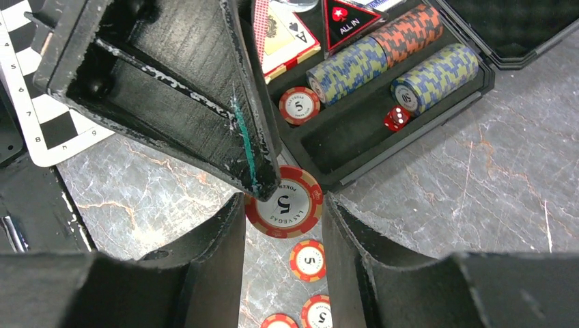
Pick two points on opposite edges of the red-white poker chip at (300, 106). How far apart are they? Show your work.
Real size ≈ 3.5 cm
Opposite edges: (289, 89), (308, 119)
Size in the image = √((308 − 289)² + (119 − 89)²) = 36 px
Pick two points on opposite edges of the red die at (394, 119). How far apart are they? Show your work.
Real size ≈ 2.2 cm
Opposite edges: (387, 127), (405, 109)
Size in the image = √((405 − 387)² + (127 − 109)²) = 25 px
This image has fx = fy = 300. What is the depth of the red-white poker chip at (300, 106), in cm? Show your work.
Depth = focal length × real size ÷ size in the image = 300 × 3.5 ÷ 36 = 29.2 cm
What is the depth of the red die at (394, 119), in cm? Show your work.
Depth = focal length × real size ÷ size in the image = 300 × 2.2 ÷ 25 = 26.4 cm
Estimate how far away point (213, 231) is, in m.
0.094
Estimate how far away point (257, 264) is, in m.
0.299
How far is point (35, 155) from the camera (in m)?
0.338
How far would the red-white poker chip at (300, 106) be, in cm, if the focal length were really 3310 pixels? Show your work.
Depth = focal length × real size ÷ size in the image = 3310 × 3.5 ÷ 36 = 321.8 cm
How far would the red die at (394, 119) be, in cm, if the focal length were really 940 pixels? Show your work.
Depth = focal length × real size ÷ size in the image = 940 × 2.2 ÷ 25 = 82.7 cm
